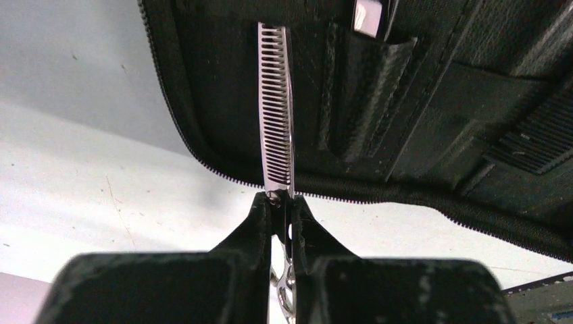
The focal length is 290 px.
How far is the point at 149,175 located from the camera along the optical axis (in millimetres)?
174

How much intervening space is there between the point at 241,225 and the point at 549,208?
13.0 cm

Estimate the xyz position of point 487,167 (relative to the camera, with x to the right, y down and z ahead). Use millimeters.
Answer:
(78, 2, 113)

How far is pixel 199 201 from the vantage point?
189mm

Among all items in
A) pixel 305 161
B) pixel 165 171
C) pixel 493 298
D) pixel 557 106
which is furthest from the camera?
pixel 165 171

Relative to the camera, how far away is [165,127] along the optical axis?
5.45 inches

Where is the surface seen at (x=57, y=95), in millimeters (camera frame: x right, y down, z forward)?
(-106, -31, 131)

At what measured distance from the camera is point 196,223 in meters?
0.215

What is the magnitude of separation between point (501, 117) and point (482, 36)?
0.031 meters

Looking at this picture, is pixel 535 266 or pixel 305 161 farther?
pixel 535 266

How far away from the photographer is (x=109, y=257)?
0.033 meters

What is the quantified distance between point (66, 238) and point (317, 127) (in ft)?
0.990

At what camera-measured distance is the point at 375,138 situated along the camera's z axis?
11.5 centimetres

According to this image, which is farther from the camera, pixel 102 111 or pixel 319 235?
pixel 102 111

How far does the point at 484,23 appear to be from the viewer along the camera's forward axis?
7.6 centimetres

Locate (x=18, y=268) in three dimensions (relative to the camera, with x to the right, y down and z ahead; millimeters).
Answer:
(-387, 153, 414)

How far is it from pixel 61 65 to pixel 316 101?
10.5cm

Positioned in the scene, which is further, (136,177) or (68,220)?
(68,220)

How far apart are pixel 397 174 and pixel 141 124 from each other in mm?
122

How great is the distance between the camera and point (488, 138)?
103mm

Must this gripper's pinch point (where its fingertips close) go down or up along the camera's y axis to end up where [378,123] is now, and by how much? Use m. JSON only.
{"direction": "up", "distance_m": 0.033}

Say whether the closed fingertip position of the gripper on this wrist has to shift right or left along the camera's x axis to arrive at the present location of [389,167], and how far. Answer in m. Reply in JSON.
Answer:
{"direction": "right", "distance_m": 0.046}

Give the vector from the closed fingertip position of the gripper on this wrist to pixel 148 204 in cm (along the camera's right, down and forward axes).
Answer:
(-9.7, 1.1, 5.5)

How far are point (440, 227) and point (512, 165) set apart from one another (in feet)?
0.250

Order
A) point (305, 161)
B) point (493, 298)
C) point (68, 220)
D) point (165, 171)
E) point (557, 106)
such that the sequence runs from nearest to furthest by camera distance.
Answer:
point (493, 298) < point (557, 106) < point (305, 161) < point (165, 171) < point (68, 220)

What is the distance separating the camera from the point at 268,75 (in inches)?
3.60

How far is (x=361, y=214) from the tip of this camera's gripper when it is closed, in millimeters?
54
